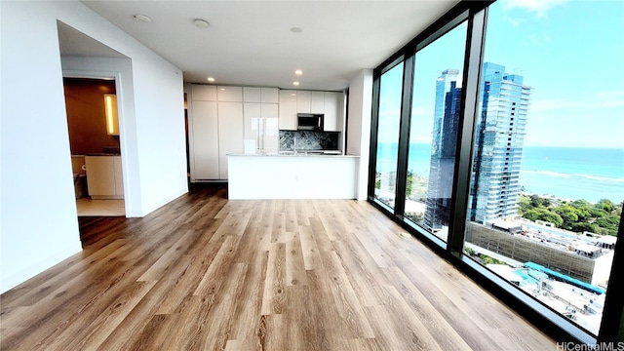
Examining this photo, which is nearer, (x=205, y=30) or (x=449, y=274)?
(x=449, y=274)

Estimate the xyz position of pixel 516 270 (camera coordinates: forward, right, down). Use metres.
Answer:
(1.82, 1.55, 0.72)

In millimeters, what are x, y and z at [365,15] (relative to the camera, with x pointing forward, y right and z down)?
(2541, 561, -1694)

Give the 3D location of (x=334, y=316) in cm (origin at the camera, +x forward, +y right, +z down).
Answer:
(156, 15, 91)

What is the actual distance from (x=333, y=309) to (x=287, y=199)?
3.30 metres

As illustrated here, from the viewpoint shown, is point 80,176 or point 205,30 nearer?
point 205,30

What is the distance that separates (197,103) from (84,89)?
2079mm

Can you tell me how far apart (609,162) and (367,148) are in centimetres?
350

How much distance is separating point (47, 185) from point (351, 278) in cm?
274

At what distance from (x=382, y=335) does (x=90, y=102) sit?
6.55m

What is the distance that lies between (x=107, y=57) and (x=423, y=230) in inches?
182

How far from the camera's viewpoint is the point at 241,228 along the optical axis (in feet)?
10.3

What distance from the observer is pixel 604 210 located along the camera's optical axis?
128 cm

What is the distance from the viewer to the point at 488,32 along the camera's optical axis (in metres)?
2.06

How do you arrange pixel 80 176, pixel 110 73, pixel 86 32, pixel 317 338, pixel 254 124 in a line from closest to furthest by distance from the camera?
pixel 317 338 → pixel 86 32 → pixel 110 73 → pixel 80 176 → pixel 254 124

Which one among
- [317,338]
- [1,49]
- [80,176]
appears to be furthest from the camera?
[80,176]

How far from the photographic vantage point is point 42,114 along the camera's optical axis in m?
2.03

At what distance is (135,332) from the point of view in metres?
1.38

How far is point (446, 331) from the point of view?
1449 mm

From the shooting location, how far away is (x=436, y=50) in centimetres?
294

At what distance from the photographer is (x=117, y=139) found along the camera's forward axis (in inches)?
205

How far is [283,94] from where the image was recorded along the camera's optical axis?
248 inches

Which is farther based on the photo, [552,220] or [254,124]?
[254,124]
